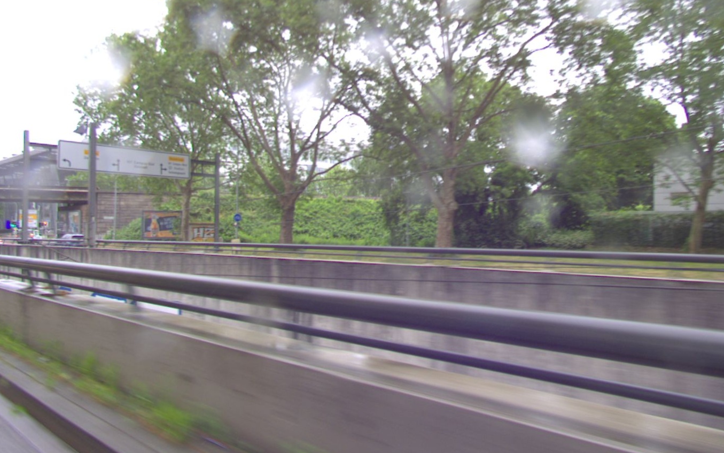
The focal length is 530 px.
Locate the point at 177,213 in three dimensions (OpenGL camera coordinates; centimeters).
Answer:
(-1866, 127, -5565)

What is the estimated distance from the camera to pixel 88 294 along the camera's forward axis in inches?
1062

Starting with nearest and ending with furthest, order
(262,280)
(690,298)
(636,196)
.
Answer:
(690,298), (262,280), (636,196)

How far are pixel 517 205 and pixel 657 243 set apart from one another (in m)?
10.2

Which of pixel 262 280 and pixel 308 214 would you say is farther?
pixel 308 214

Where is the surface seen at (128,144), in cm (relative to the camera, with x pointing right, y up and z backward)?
(-2026, 700, -4803)

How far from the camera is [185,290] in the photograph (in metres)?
20.3

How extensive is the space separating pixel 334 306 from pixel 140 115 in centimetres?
3463

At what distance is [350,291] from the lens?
1396 cm

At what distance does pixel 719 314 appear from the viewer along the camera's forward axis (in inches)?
314

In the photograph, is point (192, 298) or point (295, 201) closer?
point (192, 298)

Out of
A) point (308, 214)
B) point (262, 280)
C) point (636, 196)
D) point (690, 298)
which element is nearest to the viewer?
point (690, 298)

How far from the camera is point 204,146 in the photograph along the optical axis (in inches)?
1843

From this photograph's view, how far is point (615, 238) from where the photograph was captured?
130 ft

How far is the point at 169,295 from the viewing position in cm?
2110

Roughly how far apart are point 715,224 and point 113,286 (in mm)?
36311

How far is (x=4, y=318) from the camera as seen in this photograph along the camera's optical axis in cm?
710

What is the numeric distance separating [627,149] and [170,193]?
135 ft

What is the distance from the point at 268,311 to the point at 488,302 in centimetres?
786

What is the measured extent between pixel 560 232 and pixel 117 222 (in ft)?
165

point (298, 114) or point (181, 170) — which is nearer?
point (298, 114)

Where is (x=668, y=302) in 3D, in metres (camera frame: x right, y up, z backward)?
(5.08, -1.22, -8.50)

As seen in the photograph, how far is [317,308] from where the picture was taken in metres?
14.9
